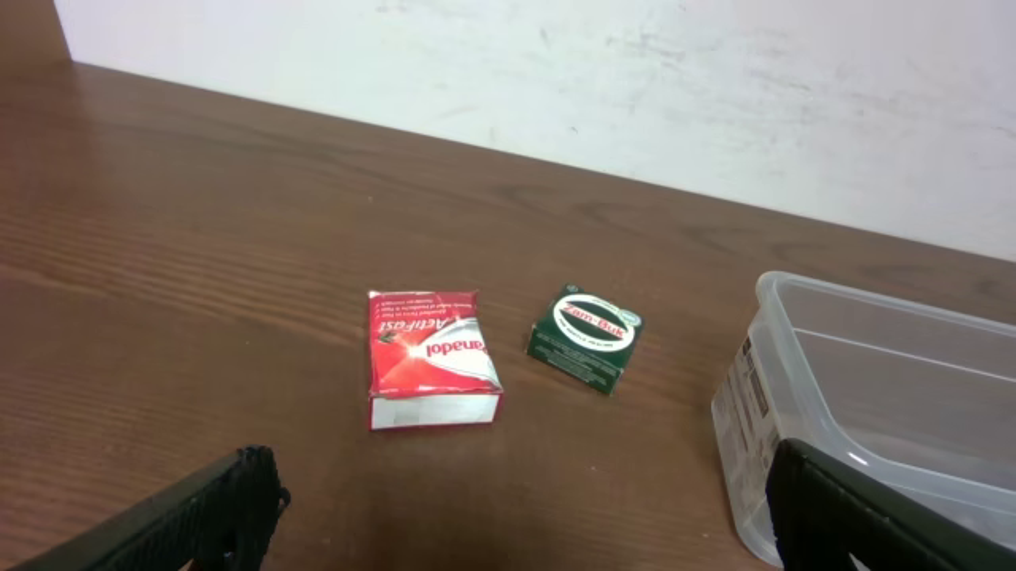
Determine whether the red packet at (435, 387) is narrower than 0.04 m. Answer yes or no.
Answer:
No
